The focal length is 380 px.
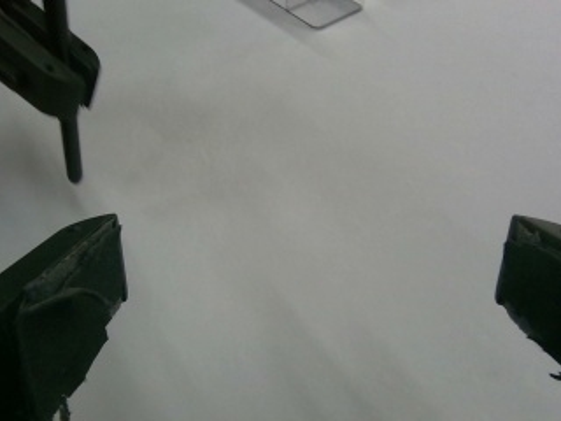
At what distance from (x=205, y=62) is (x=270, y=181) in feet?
0.46

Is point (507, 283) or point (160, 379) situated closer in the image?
point (507, 283)

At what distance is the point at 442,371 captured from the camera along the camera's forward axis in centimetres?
17.4

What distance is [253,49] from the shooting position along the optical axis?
32.2 cm

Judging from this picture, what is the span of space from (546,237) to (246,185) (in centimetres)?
18.0

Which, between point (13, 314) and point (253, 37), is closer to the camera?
point (13, 314)

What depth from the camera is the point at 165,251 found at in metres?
0.21

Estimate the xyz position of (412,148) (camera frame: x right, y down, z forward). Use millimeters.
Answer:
(87, -41, 251)

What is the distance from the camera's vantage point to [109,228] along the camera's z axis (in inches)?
3.28

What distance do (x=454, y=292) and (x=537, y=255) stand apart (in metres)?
0.13

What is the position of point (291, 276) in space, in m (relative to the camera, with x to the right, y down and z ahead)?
(0.006, 0.035, 0.204)

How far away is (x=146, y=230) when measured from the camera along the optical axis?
22.4cm

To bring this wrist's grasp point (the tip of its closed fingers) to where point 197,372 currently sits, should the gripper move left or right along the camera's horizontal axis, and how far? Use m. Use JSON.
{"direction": "left", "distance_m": 0.046}

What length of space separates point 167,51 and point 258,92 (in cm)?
10.0

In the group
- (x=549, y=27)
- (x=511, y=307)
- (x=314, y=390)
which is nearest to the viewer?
(x=511, y=307)

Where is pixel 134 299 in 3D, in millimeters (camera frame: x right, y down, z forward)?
(-77, 47, 200)

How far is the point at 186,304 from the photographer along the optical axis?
0.20 meters

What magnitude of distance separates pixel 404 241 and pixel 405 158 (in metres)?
0.06

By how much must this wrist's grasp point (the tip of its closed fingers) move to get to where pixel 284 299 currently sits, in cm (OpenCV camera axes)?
(-0.4, 3.9, 8.4)

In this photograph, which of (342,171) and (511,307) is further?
(342,171)

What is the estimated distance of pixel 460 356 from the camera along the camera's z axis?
17.7 cm

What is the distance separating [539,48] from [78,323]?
369 mm

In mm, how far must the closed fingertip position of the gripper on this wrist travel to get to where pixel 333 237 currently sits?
107

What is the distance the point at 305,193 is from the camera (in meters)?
0.23

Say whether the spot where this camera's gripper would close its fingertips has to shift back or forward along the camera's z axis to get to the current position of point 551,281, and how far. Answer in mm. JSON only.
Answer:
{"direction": "back", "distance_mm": 38}

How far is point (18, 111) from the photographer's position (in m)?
0.29

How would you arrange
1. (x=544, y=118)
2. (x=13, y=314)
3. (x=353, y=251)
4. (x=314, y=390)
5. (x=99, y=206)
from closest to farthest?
(x=13, y=314) → (x=314, y=390) → (x=353, y=251) → (x=99, y=206) → (x=544, y=118)
